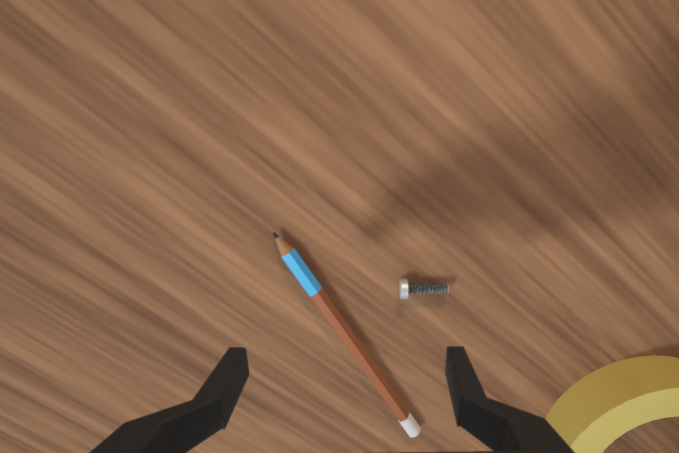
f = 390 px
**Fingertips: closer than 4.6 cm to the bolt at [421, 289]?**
no

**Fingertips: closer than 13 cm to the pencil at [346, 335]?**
yes

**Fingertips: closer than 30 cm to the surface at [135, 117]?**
yes

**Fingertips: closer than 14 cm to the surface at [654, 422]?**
no

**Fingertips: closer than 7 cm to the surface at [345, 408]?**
no

